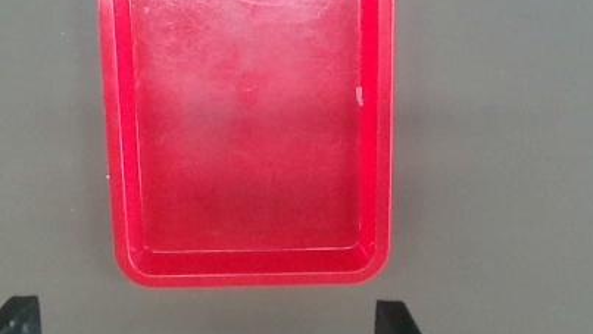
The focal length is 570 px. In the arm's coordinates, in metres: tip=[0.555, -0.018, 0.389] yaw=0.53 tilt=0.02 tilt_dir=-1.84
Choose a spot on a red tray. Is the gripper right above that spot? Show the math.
Red tray: pixel (249, 43)
Where the gripper would land: (242, 113)
Gap right in the image ≈ 0.007 m
Gap up in the image ≈ 0.068 m
Image right, in the arm's axes = (cos(yaw), sin(yaw)) = (cos(0.53), sin(0.53)) = (0.863, 0.506)
Image up, in the arm's axes = (-sin(yaw), cos(yaw)) = (-0.506, 0.863)
Move = gap right × image right + gap up × image up = 0.007 × (0.863, 0.506) + 0.068 × (-0.506, 0.863) = (-0.028, 0.062) m
Target = tip + move = (0.555, -0.018) + (-0.028, 0.062) = (0.527, 0.044) m
Length of the move = √((-0.028)² + 0.062²) = 0.068 m
Lined up (within 0.02 m)? 0.068 ≥ 0.02, so no
